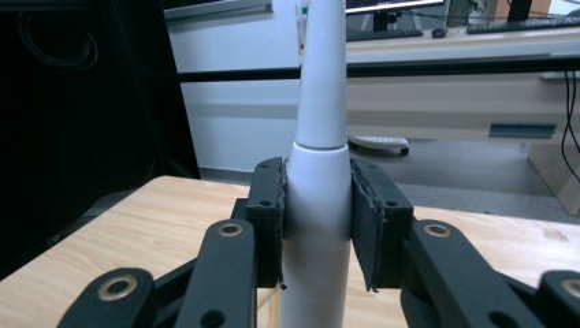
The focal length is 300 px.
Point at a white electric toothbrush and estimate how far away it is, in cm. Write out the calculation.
Pixel: (316, 228)
Opposite edges: (289, 162), (349, 165)
Apparent size = √((349 − 289)² + (165 − 162)²) = 60 px
Real size ≈ 1.8 cm
Distance = focal length × real size ÷ apparent size = 300 × 1.8 ÷ 60 = 9.0 cm
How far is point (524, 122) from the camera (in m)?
1.19
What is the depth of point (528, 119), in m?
1.18
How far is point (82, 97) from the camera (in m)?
1.26
